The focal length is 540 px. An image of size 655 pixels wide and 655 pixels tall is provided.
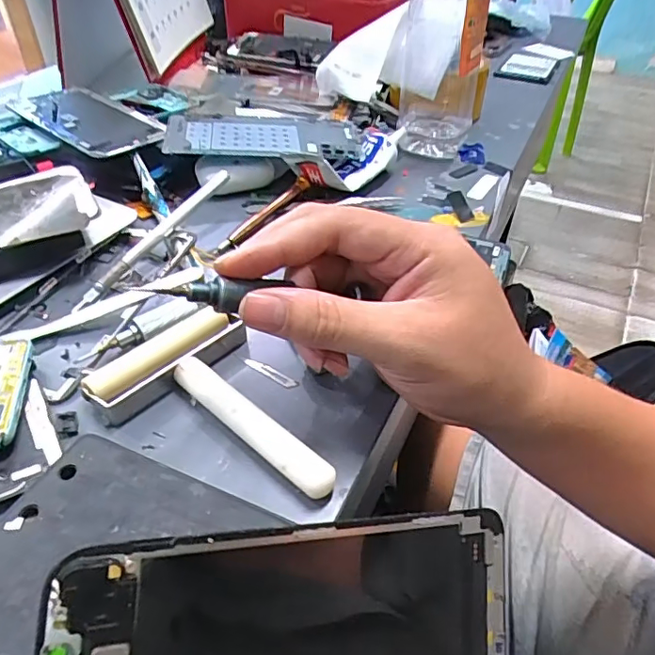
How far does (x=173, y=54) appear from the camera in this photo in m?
0.55

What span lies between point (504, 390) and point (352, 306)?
78 mm

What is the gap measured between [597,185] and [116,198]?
2.06m

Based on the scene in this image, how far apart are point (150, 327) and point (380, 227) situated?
5.54 inches

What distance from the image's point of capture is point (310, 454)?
0.24 metres

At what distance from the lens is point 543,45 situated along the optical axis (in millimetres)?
764

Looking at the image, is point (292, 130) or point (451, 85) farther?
point (451, 85)

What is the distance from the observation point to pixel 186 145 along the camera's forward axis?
405 millimetres

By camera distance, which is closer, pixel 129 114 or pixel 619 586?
pixel 619 586

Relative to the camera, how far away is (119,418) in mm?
259

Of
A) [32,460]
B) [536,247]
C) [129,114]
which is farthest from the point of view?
[536,247]

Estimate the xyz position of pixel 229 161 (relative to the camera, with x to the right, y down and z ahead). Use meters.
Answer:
(-0.074, -0.125, 0.408)

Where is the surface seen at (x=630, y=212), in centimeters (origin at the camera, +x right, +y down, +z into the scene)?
(104.9, -40.0, 188.8)

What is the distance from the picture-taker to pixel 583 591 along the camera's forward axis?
0.42 meters

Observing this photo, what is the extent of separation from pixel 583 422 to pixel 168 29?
531 millimetres

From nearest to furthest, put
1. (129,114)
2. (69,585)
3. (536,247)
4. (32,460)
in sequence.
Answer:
(69,585), (32,460), (129,114), (536,247)

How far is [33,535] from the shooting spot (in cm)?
20.2

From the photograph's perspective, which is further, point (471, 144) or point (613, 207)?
point (613, 207)

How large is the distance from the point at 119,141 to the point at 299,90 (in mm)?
202

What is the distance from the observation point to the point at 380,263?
0.765 feet

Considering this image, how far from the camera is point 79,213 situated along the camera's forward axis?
33.6 cm

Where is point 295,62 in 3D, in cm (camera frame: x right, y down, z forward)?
(-3.3, -27.8, 57.1)

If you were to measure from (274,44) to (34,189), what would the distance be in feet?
1.16
